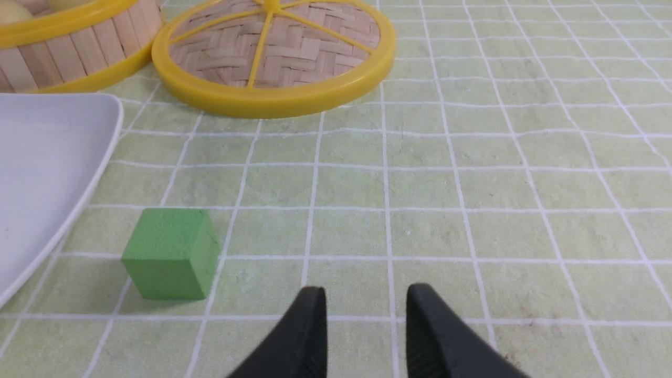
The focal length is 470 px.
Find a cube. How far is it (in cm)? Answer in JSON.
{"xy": [171, 252], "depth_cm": 23.3}
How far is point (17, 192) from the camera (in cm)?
30.9
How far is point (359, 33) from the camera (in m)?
0.435
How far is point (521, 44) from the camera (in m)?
0.464
